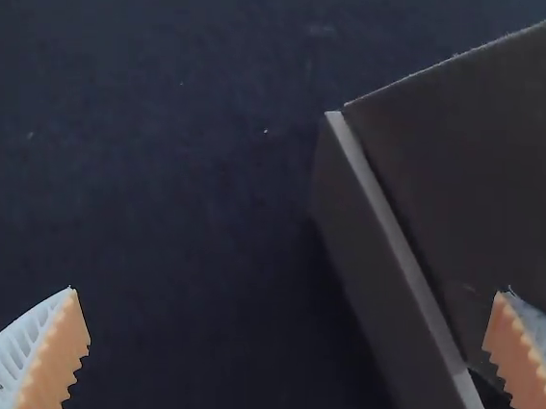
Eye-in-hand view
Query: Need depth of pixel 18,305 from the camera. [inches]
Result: Approximately 9.4 inches.
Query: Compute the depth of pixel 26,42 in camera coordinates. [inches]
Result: 12.3 inches from the camera.
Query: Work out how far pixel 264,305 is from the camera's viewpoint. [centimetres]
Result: I'd say 24.4 centimetres.
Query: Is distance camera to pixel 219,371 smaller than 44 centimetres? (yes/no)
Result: yes
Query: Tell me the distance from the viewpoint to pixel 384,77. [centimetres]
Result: About 29.9 centimetres from the camera.
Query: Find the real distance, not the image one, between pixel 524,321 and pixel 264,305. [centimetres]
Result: Roughly 14.8 centimetres.
